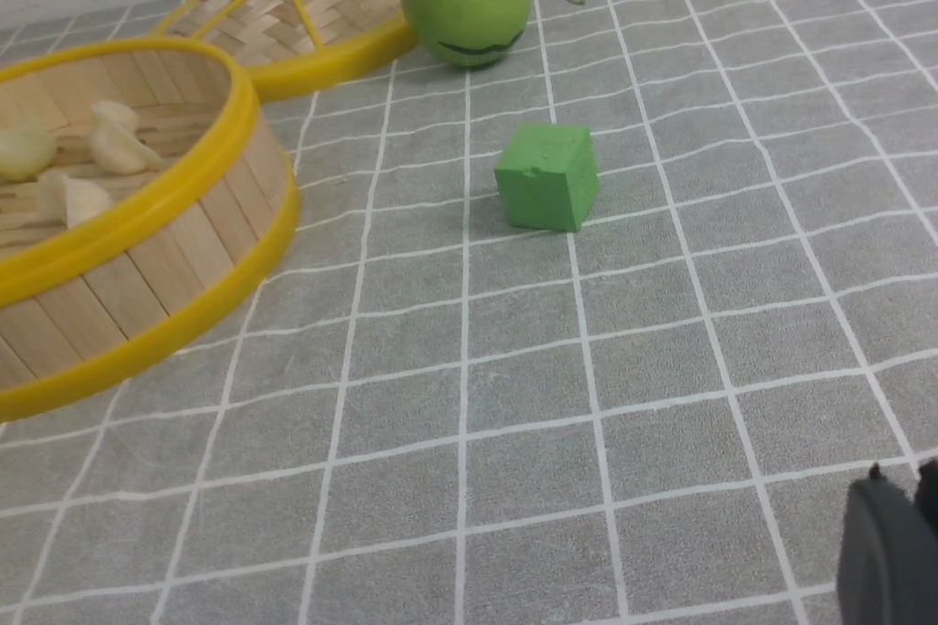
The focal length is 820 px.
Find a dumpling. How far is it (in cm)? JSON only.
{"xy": [124, 156], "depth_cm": 43.3}
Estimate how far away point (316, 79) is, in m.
0.524
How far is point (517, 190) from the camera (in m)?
0.370
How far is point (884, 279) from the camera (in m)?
0.321
